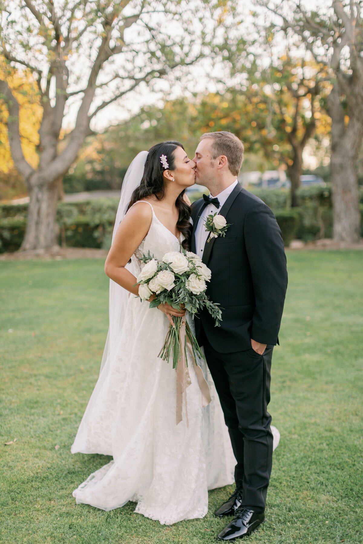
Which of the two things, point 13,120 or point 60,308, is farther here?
point 13,120

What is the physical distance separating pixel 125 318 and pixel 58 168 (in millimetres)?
11558

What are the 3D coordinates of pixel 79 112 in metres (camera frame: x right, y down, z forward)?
(-3.04, -4.73, 13.49)

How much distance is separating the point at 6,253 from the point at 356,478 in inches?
554

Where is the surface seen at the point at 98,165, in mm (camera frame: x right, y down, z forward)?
(-6295, -8061, 34469)

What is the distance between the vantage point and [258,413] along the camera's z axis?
276cm

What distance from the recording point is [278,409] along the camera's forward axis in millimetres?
4359

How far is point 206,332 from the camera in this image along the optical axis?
2861mm

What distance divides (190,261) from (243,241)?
33 cm

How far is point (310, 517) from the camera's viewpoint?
2857 millimetres

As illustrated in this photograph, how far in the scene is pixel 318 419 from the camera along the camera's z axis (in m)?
4.14

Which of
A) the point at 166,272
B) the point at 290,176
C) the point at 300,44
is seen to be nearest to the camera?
the point at 166,272

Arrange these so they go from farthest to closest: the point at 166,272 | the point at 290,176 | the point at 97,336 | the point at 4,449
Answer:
the point at 290,176 → the point at 97,336 → the point at 4,449 → the point at 166,272

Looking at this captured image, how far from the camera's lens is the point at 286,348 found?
6012mm

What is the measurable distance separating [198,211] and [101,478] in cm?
197

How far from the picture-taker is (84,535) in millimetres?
2703

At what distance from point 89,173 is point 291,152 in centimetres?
2108

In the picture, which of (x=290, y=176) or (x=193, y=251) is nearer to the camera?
(x=193, y=251)

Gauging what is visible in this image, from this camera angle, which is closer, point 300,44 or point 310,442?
point 310,442

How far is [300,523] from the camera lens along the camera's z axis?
281 cm

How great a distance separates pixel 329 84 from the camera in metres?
14.7

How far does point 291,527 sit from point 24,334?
4.98 meters

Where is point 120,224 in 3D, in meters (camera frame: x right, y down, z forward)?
(-0.41, -0.32, 3.02)
